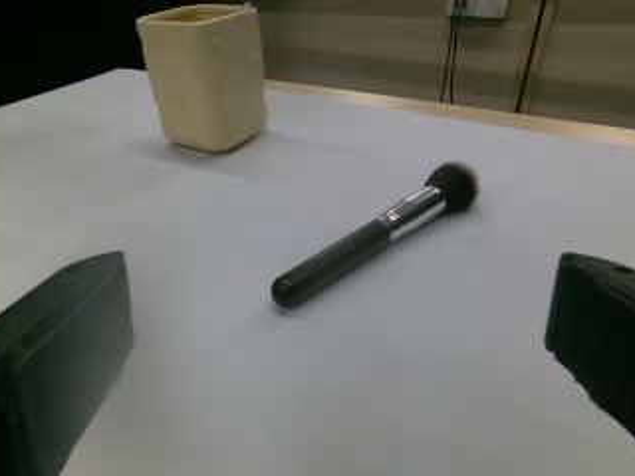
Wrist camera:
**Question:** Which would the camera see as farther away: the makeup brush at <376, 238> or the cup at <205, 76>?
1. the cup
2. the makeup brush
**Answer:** 1

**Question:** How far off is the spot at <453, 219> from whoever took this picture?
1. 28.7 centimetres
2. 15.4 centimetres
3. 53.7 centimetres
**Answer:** 1

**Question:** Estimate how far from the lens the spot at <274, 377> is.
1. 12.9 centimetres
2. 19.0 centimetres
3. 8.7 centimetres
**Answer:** 2

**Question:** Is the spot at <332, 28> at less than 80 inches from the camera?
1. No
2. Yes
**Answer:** 2

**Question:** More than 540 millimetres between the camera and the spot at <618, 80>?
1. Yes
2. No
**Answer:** 1

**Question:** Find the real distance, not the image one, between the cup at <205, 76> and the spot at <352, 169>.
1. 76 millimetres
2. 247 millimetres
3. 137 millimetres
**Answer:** 3

